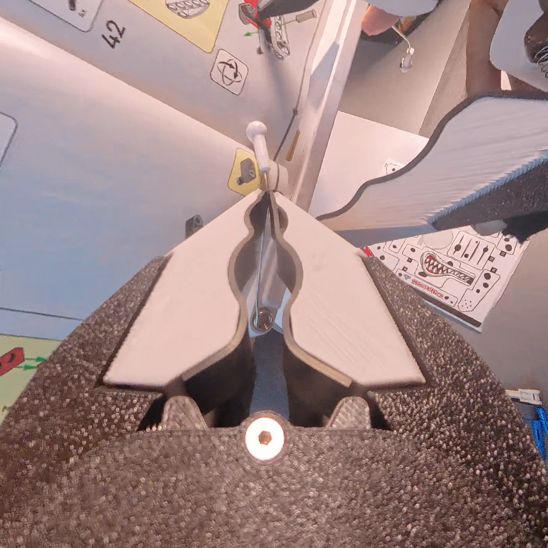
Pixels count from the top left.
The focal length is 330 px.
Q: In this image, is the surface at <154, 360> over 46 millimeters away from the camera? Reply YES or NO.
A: YES
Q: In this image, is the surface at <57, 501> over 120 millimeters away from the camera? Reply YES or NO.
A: NO
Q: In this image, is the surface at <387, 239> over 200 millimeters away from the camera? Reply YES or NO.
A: NO
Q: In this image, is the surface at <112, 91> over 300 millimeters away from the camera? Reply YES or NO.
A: NO
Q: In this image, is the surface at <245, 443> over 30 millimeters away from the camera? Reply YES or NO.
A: YES
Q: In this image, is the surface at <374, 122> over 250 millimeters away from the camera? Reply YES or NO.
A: YES
